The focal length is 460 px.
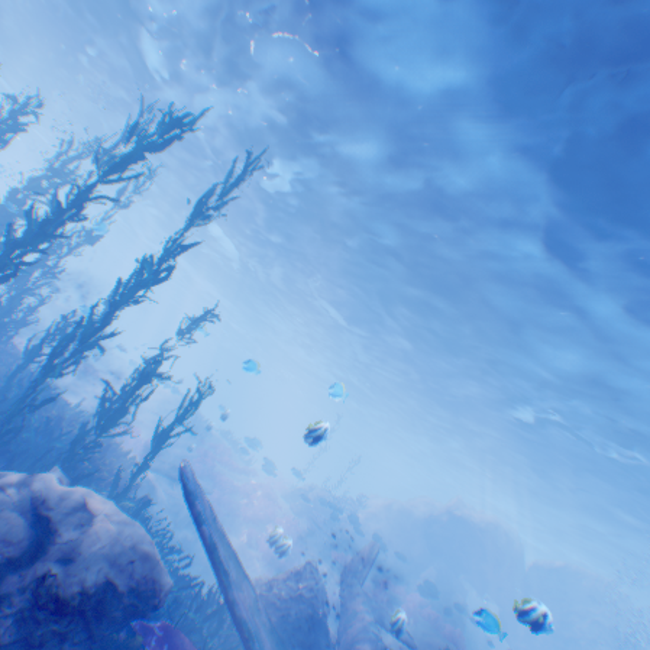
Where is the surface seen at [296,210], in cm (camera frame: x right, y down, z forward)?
(-131, -535, 2125)

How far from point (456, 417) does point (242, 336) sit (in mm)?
36348

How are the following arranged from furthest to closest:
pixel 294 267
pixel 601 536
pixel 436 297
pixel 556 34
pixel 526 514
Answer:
pixel 526 514 → pixel 601 536 → pixel 294 267 → pixel 436 297 → pixel 556 34

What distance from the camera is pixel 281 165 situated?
18.7m

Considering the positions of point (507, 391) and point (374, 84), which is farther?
point (507, 391)

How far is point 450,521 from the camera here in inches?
1166

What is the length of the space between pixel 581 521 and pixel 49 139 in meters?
52.4

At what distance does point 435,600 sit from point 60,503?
25.9 meters

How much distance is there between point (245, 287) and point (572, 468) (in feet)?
87.8

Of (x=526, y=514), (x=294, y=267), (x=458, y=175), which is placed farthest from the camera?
(x=526, y=514)

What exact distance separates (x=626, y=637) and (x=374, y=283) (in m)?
24.6

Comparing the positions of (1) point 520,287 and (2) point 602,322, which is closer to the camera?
(2) point 602,322

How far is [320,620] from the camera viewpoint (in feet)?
37.5

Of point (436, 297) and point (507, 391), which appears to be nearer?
point (436, 297)

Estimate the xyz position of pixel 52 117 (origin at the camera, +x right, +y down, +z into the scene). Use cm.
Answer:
(-2046, -1569, 3463)

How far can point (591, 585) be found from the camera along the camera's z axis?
2785cm

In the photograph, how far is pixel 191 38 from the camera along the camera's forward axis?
15.6 meters

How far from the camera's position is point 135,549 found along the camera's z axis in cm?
621

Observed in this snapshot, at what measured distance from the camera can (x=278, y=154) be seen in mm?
18143

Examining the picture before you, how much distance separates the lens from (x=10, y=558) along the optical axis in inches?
220

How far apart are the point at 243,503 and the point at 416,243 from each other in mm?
17615

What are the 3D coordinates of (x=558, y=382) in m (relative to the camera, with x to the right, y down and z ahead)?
(9.53, 2.31, 18.81)

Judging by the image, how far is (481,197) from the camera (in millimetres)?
13008
